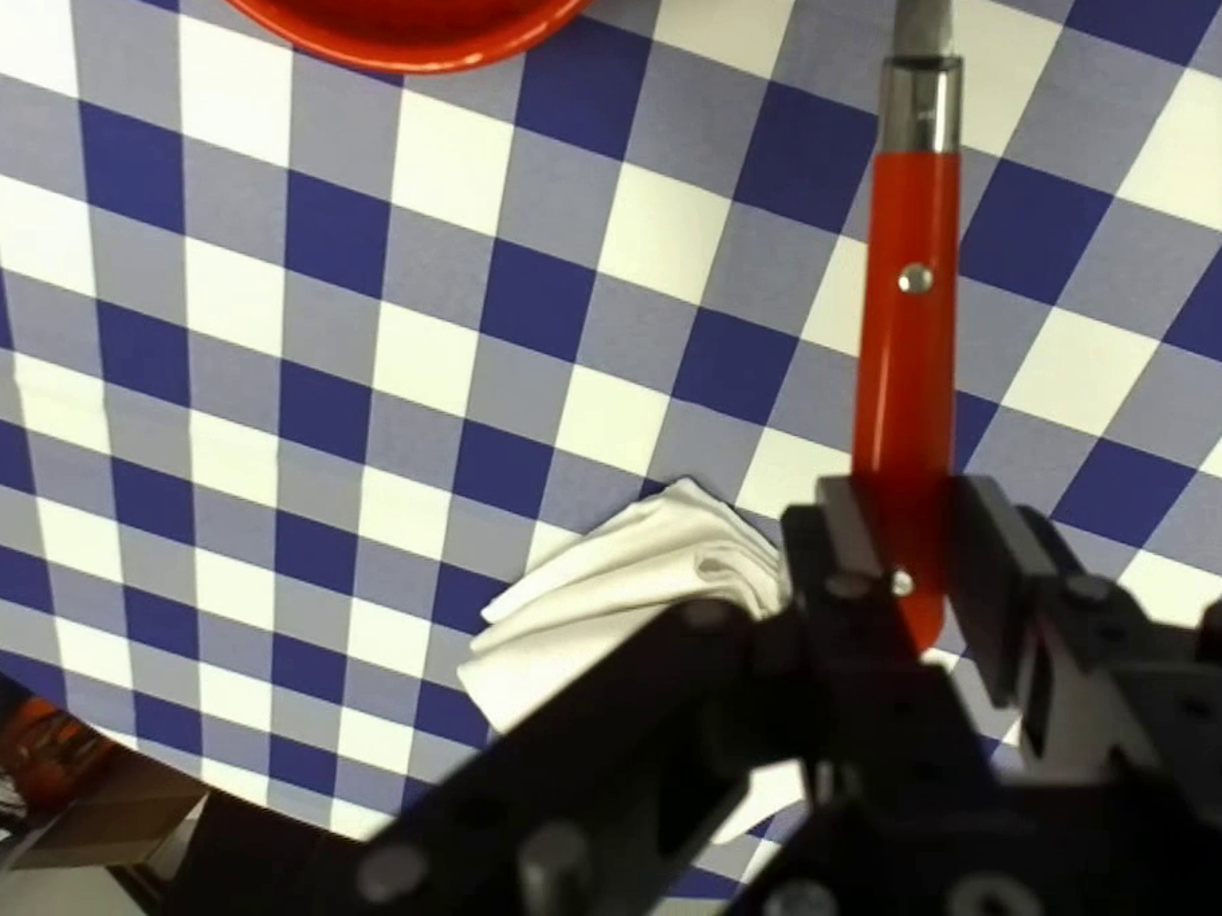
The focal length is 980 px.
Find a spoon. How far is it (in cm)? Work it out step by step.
Position in the image: (907, 326)
Opposite edges: (863, 297), (955, 302)
Span in pixels = sqrt((955 - 863)^2 + (302 - 297)^2) = 92 px
True span: about 1.5 cm
Distance = focal length * true span / span in pixels = 980 * 1.5 / 92 = 16.0 cm
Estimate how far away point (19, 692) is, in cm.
138.6
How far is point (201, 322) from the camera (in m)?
0.414
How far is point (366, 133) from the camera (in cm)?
35.6
